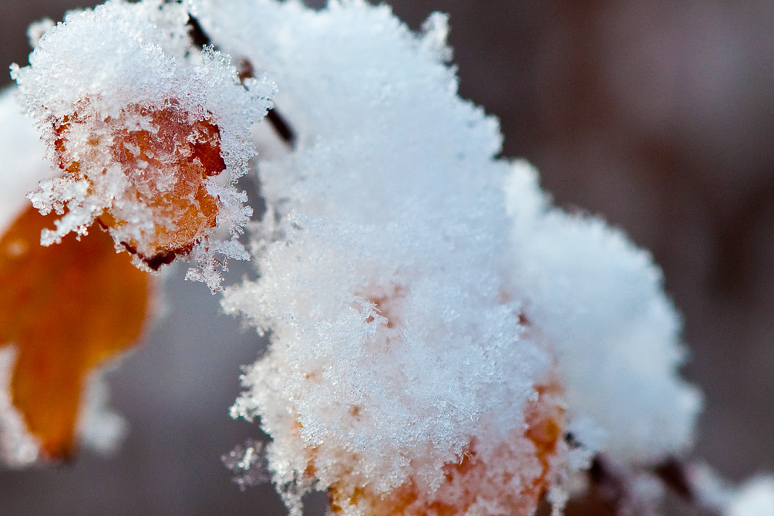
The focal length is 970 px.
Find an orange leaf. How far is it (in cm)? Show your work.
Position in the image: (58, 318)
Endpoints: (52, 217), (52, 459)
Apparent span = 459 - 217 = 242 px
Real span: about 1.9 cm
Distance = focal length * real span / apparent span = 970 * 1.9 / 242 = 7.6 cm
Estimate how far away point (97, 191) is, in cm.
5.1
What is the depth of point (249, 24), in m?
0.07
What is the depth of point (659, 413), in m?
0.09
